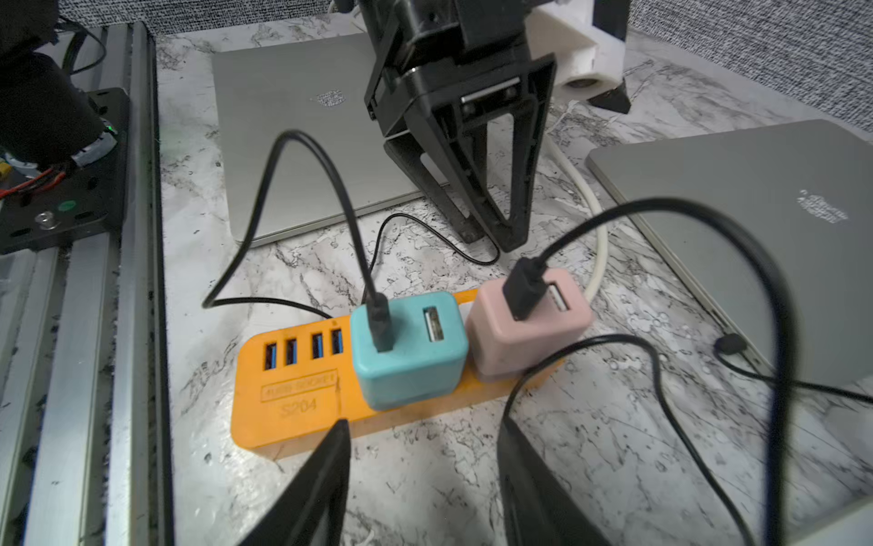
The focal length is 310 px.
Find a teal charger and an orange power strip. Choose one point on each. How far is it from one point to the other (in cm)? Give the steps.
Teal charger: at (407, 374), depth: about 10.4 cm
Orange power strip: at (298, 389), depth: about 13.8 cm
Difference across the image: about 5.5 cm
Depth difference = 13.8 - 10.4 = 3.4 cm
Total distance = sqrt(difference across the image^2 + depth difference^2) = sqrt(5.5^2 + 3.4^2) = 6.5 cm
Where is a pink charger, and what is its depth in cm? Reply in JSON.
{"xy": [510, 344], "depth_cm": 11.0}
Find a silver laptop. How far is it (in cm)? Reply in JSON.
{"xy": [786, 177], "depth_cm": 28.0}
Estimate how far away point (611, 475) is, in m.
0.153
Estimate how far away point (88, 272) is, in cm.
20.4
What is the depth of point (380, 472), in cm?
14.8
